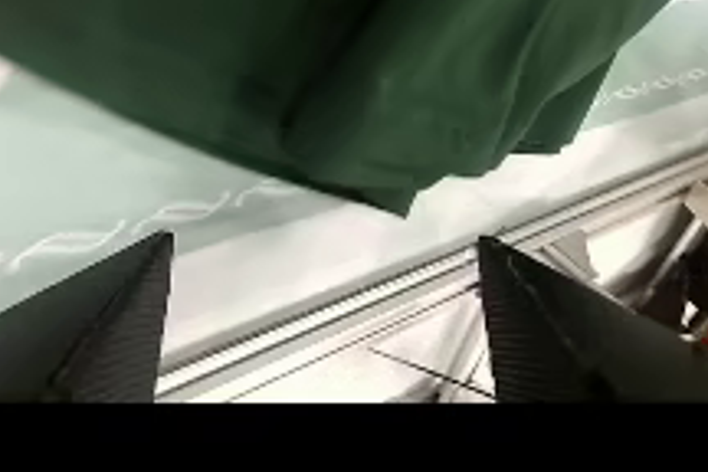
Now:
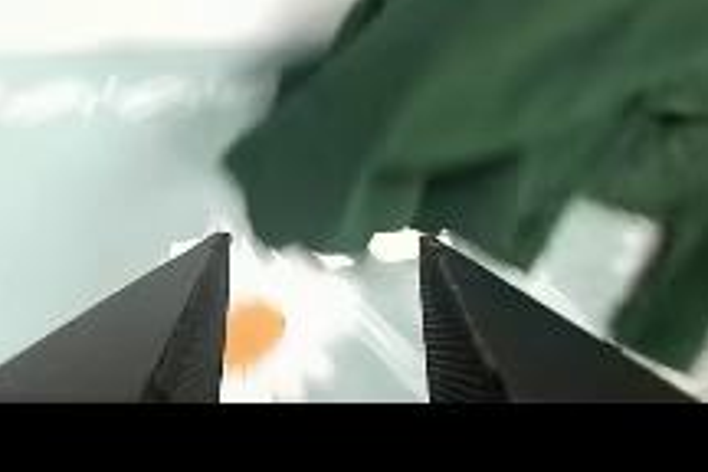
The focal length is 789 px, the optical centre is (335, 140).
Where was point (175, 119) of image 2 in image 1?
out of view
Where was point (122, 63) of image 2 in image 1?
out of view
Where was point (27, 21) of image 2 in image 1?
out of view
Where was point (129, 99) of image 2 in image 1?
out of view
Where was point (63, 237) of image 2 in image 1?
out of view
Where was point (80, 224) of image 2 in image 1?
out of view
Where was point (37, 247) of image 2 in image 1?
out of view
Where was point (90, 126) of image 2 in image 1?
out of view
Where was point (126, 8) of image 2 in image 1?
out of view
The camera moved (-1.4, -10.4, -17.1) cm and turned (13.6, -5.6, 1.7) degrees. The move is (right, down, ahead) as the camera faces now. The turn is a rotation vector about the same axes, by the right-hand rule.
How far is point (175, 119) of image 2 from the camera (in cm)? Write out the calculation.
Same point in image 1: out of view, so can't triangulate
Estimated depth ≈ 27.2 cm
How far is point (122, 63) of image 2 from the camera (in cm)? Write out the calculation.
Same point in image 1: out of view, so can't triangulate
Estimated depth ≈ 25.2 cm
